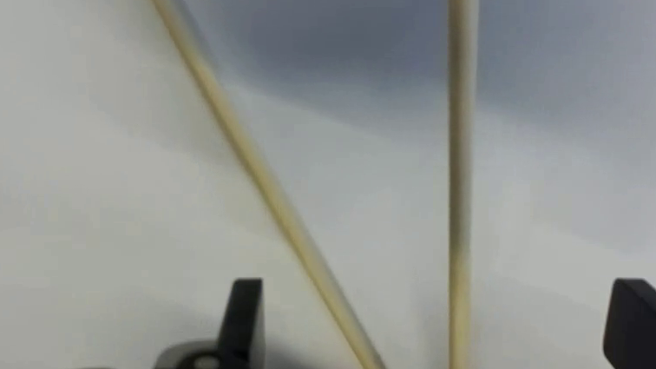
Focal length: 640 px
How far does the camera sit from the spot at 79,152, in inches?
I'd estimate 7.4 inches.
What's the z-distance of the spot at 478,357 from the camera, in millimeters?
Looks like 209 millimeters.
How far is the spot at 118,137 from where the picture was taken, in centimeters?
Approximately 18.6 centimeters.
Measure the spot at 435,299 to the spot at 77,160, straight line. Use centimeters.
11.8 centimeters
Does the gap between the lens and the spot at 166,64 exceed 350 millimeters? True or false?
false
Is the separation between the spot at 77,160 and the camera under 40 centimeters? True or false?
true
